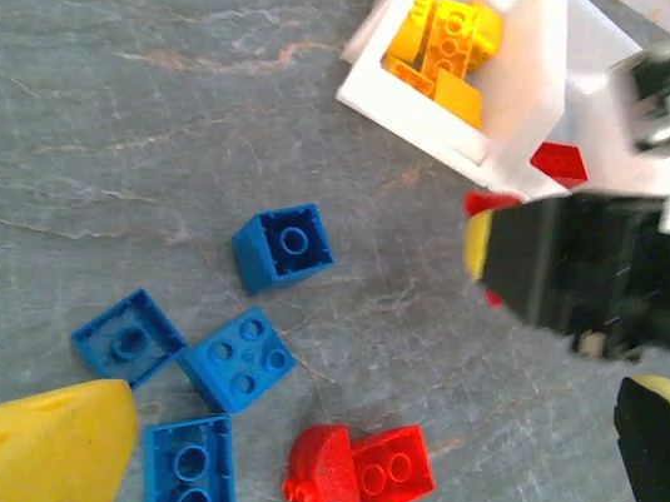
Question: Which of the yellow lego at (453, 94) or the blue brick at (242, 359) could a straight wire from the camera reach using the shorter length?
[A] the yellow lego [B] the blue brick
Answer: [B]

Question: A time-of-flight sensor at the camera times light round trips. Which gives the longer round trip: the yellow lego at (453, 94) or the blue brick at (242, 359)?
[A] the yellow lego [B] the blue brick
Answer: [A]

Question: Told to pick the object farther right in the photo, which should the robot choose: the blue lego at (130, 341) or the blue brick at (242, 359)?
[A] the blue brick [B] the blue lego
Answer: [A]

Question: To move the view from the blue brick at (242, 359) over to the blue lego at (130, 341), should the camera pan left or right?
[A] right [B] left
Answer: [B]

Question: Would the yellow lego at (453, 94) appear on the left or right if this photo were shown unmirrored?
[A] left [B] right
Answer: [B]

